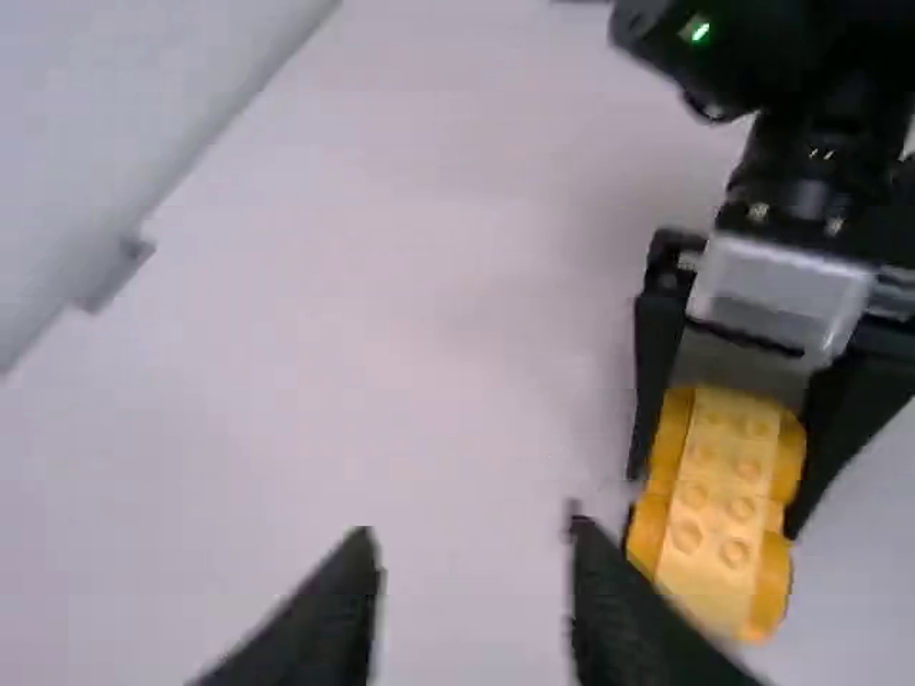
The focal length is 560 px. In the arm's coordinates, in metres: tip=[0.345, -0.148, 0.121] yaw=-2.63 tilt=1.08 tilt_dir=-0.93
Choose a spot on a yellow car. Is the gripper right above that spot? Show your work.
Yellow car: pixel (719, 502)
Going straight down, the gripper lands at: (565, 655)
Gap right in the picture ≈ 0.065 m
Gap up in the picture ≈ 0.044 m
Picture right, in the arm's axes = (cos(yaw), sin(yaw)) = (cos(-2.63), sin(-2.63)) = (-0.872, -0.490)
Picture up, in the arm's axes = (-sin(yaw), cos(yaw)) = (0.490, -0.872)
Move = gap right * picture right + gap up * picture up = 0.065 * (-0.872, -0.490) + 0.044 * (0.490, -0.872) = (-0.035, -0.070) m
Target = tip + move = (0.345, -0.148) + (-0.035, -0.070) = (0.310, -0.218) m
Length of the move = sqrt((-0.035)^2 + (-0.070)^2) = 0.078 m
Lined up (within 0.02 m)? 0.078 >= 0.02, so no
